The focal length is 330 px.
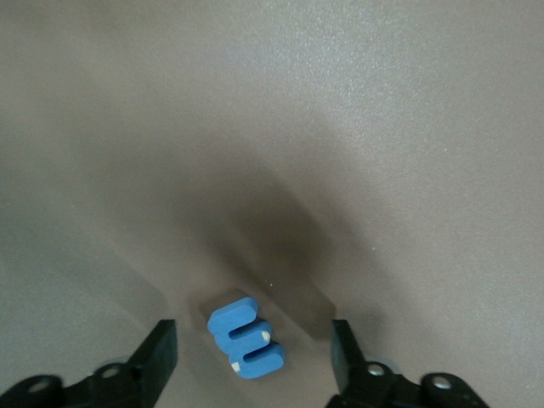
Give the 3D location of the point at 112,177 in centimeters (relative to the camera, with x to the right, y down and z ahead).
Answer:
(-7.0, -1.3, 14.2)

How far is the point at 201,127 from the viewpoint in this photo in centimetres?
13.5

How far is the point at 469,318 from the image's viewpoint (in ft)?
0.489

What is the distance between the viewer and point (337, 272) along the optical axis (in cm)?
14.7

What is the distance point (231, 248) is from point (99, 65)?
0.092 meters

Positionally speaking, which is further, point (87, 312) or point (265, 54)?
point (87, 312)

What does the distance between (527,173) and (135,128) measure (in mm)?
162

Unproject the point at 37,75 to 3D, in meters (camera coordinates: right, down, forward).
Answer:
(-0.097, -0.054, 0.133)

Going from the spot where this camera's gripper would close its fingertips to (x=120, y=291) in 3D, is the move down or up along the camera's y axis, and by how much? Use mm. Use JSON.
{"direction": "up", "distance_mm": 23}

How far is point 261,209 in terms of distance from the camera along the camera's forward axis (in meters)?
0.142

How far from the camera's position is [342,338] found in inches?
5.25

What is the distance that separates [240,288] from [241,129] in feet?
0.233

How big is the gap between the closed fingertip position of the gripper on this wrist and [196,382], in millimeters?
39

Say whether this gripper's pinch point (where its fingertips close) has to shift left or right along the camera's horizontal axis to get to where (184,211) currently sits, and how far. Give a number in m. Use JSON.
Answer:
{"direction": "left", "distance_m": 0.029}

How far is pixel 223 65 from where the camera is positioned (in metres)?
0.129

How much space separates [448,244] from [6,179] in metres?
0.196

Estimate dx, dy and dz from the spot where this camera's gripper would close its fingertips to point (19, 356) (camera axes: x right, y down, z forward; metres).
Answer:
(-0.119, 0.013, 0.002)

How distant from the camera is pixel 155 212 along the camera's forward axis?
14.5 centimetres

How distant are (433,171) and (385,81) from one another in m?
0.042

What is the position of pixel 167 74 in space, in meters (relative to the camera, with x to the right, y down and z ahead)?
(-0.043, -0.053, 0.131)

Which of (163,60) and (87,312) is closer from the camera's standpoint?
(163,60)

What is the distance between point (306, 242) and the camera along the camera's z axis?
145mm

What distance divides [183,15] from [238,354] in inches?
5.69

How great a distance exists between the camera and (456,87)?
0.416 ft
